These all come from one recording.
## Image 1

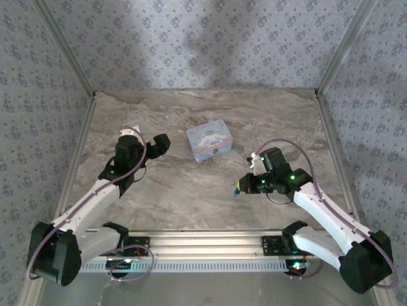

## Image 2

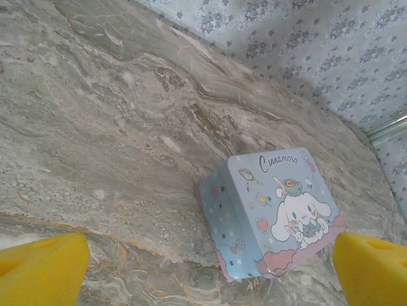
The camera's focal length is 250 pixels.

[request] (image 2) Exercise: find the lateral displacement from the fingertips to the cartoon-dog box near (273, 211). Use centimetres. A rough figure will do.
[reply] right 7 centimetres
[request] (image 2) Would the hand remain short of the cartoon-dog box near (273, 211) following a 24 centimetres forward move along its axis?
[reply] no
